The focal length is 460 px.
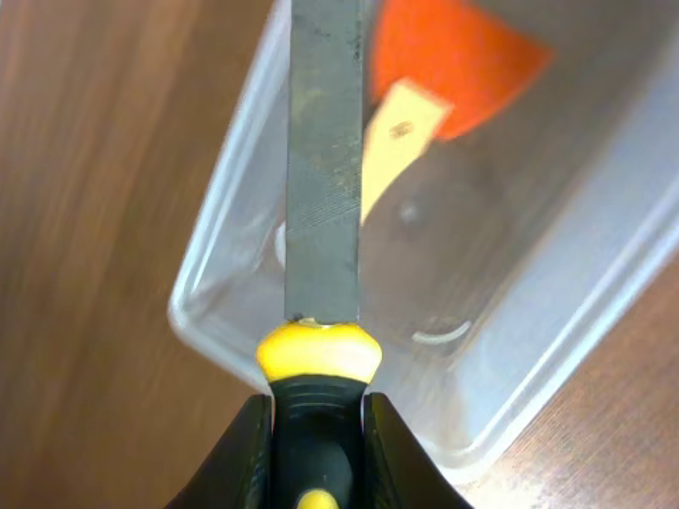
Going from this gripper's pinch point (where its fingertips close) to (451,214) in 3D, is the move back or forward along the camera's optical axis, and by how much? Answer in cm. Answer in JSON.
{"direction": "forward", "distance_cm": 20.2}

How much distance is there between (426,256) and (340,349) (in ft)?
0.755

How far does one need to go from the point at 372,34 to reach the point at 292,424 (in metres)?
0.255

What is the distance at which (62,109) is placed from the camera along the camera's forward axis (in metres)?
0.331

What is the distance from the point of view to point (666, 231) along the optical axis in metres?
0.276

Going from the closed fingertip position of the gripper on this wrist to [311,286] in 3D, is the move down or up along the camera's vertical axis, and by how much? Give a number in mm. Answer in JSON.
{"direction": "up", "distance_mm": 28}

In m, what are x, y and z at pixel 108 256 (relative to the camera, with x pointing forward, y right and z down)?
(0.359, -0.185, 0.002)

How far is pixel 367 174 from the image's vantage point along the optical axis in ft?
0.979

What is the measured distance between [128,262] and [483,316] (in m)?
0.270

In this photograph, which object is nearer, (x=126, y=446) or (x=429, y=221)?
(x=429, y=221)

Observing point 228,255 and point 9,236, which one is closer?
point 228,255

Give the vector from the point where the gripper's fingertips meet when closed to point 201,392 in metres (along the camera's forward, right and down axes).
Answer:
(0.282, -0.110, 0.081)

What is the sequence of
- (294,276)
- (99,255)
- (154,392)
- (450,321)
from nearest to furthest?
(294,276) < (450,321) < (99,255) < (154,392)

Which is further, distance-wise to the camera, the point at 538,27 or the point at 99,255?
the point at 99,255

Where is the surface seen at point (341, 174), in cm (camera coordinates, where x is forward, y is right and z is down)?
(9.0, 0.0, -1.6)

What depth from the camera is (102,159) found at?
336 millimetres

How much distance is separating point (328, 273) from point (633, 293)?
0.900 ft

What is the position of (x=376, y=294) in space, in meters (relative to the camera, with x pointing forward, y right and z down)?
(0.322, 0.026, 0.028)

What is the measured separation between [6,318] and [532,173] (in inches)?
17.56

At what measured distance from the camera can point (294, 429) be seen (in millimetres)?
82

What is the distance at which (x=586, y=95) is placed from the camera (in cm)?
26.4

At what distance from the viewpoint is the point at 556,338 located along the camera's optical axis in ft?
1.006

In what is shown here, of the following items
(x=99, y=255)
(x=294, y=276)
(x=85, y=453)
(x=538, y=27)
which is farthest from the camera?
(x=85, y=453)

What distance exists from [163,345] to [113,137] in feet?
0.549

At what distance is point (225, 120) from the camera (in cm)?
31.0

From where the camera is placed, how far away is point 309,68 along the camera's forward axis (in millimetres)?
92

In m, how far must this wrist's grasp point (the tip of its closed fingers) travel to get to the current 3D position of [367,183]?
0.221
